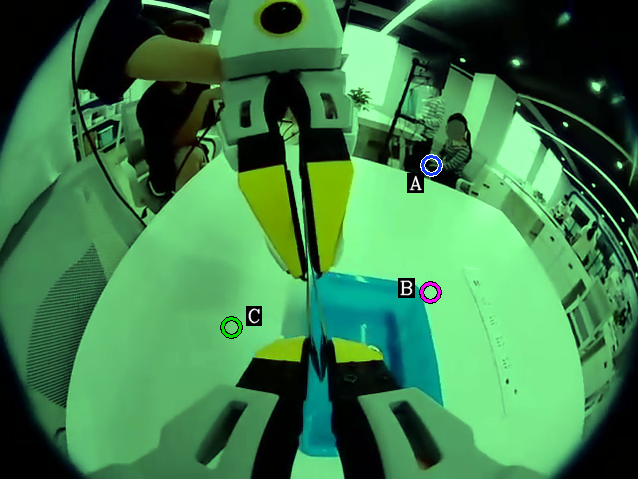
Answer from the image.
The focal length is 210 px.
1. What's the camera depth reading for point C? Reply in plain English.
Roughly 19.2cm from the viewpoint.
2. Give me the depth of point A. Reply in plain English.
Its depth is about 173.0cm.
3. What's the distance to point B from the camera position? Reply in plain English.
Approximately 27.9cm.
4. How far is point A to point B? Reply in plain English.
Roughly 190.3cm.
